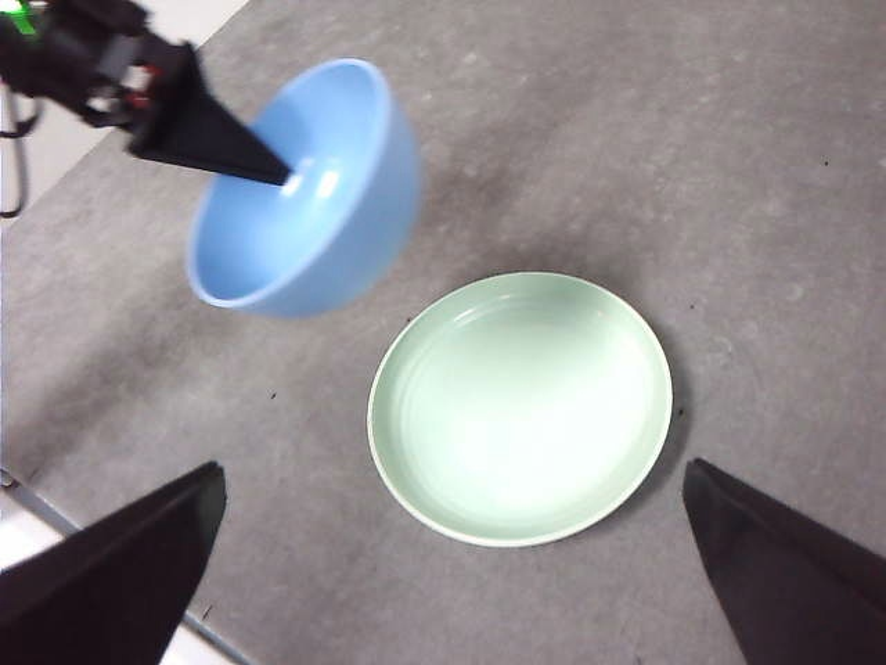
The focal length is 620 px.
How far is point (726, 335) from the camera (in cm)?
41.5
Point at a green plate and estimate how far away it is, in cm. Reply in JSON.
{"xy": [521, 398], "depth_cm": 42.5}
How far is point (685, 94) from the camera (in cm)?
55.2
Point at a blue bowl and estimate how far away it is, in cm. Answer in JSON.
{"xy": [247, 243], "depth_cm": 38.8}
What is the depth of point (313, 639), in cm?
37.6
